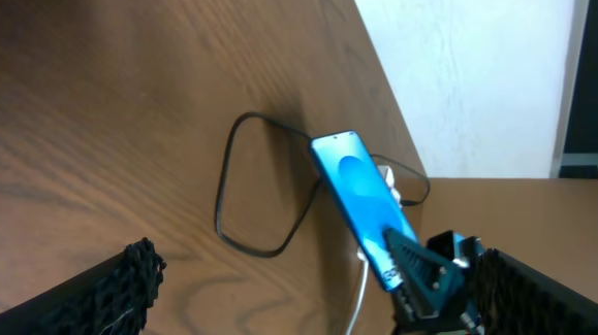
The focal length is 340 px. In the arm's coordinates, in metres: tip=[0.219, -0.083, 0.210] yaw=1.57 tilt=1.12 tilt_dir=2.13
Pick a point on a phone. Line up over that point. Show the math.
Phone: at (351, 175)
Where the gripper would land: (4, 209)
Gap right in the image ≈ 0.222 m
Gap up in the image ≈ 0.019 m
Image right, in the arm's axes = (cos(yaw), sin(yaw)) = (cos(1.57), sin(1.57)) = (0.001, 1.000)
Image up, in the arm's axes = (-sin(yaw), cos(yaw)) = (-1.000, 0.001)
Move = gap right · image right + gap up · image up = 0.222 · (0.001, 1.000) + 0.019 · (-1.000, 0.001) = (-0.019, 0.222) m
New position = tip + move = (0.219, -0.083) + (-0.019, 0.222) = (0.200, 0.139) m
Distance to move = √((-0.019)² + 0.222²) = 0.223 m
Lined up before the move (within 0.02 m)? 0.223 ≥ 0.02, so no
